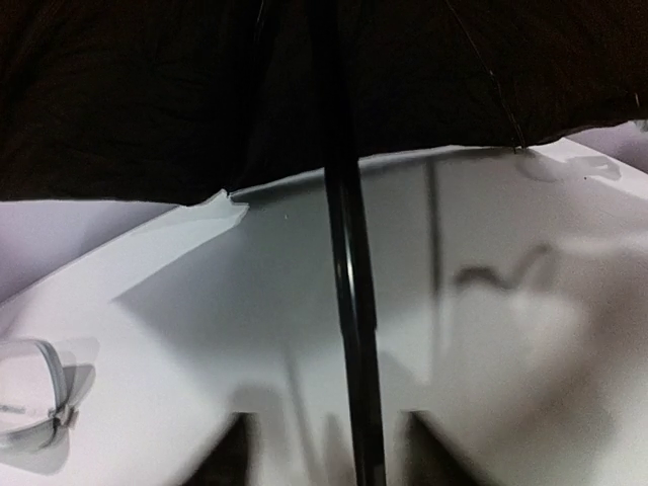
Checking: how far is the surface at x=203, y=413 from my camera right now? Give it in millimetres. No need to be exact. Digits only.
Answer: 222
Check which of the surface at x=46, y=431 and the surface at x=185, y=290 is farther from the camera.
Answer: surface at x=185, y=290
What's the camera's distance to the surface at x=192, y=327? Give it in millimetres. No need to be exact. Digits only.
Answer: 299
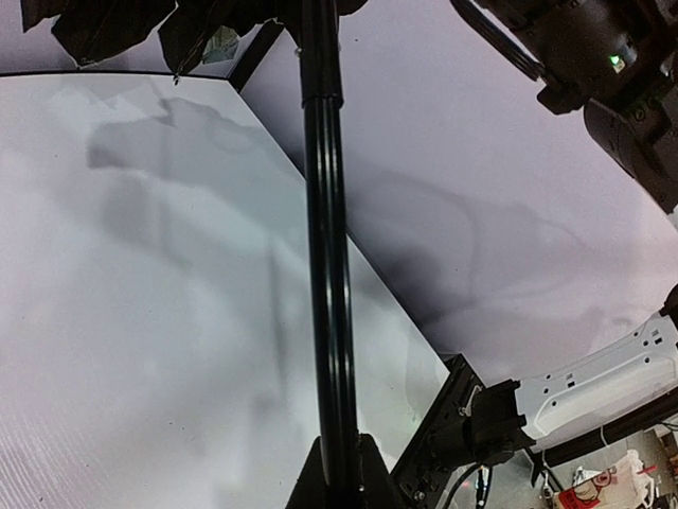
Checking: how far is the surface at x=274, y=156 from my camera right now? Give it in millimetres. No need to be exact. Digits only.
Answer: 617
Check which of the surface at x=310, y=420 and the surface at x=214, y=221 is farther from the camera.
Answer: surface at x=214, y=221
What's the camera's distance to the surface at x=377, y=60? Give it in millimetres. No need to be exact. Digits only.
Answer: 539
